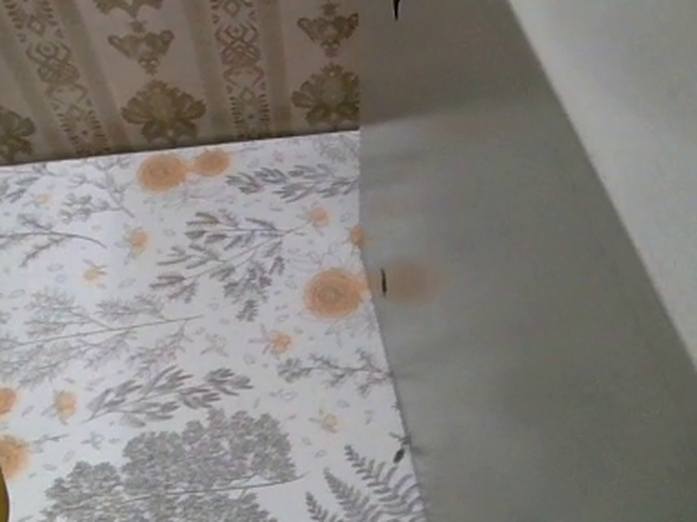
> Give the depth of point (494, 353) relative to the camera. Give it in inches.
8.4 inches
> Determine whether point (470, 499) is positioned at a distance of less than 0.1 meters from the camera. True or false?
false
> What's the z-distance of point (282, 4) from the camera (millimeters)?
507 millimeters
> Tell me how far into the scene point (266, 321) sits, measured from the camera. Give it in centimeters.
50.4 centimeters
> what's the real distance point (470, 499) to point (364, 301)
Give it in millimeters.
238 millimeters
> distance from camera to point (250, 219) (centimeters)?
55.1 centimeters
